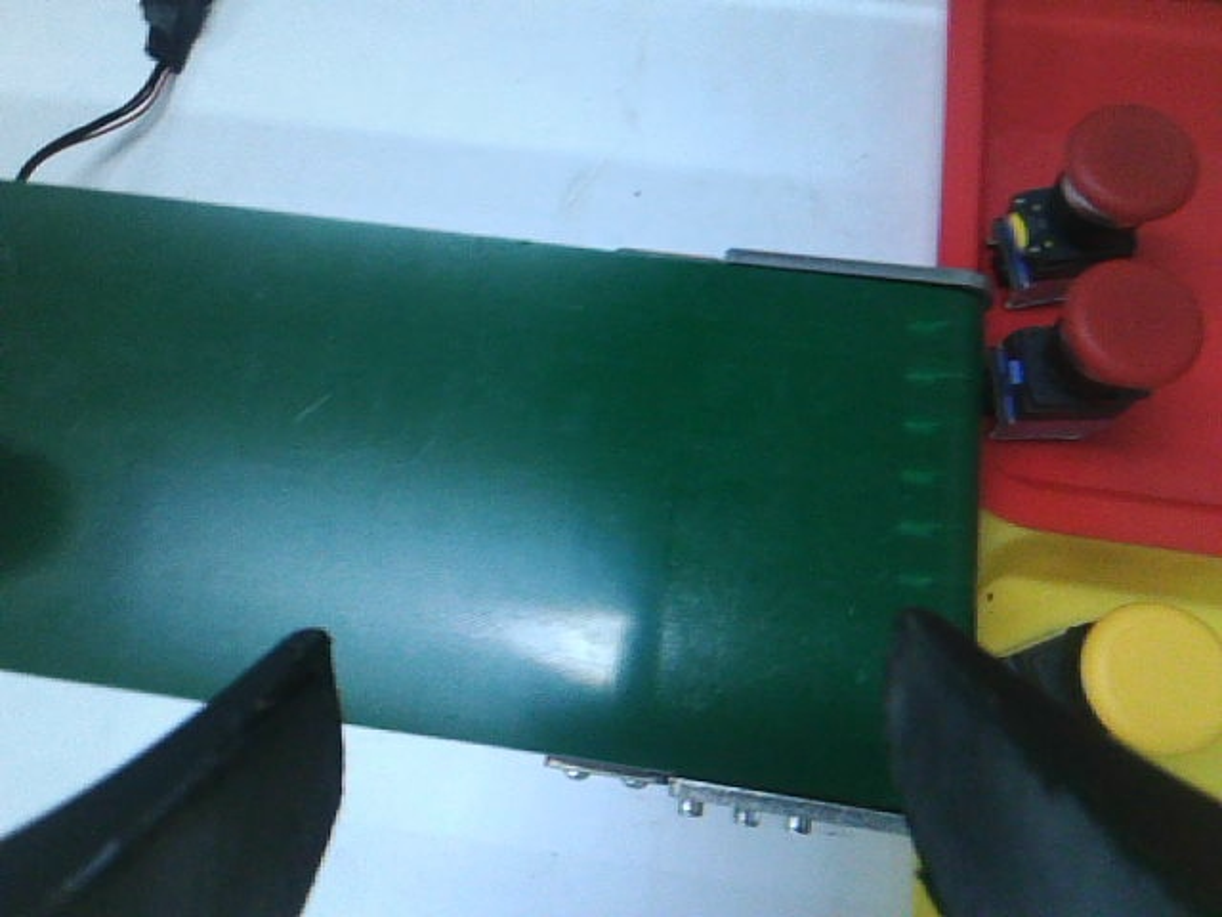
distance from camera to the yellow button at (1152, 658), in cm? The camera is 24.2 cm from the yellow button at (1152, 658).
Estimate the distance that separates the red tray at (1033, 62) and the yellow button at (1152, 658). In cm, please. The distance is about 24.5 cm.
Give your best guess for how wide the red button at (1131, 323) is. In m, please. My estimate is 0.038 m.
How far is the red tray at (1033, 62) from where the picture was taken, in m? Its depth is about 0.375 m.
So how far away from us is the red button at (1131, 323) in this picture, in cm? Looks like 26.9 cm.
